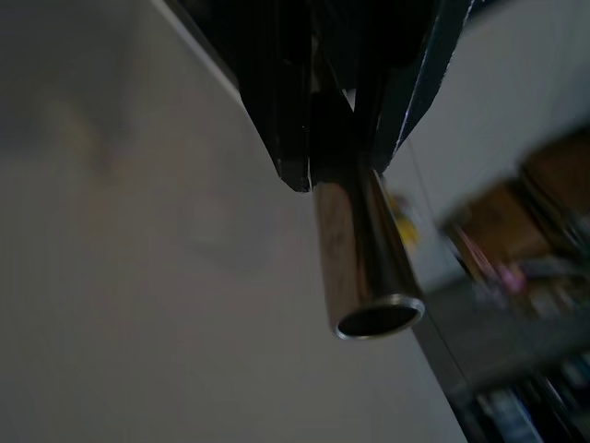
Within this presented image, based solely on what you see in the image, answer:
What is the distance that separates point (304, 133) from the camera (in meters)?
0.074

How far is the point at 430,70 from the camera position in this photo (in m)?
0.064

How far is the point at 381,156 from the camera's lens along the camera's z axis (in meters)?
0.081

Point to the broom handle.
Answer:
(364,268)

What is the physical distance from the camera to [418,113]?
7.3 cm

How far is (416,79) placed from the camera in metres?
0.065

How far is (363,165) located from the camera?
77 mm

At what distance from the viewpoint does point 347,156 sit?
78 mm
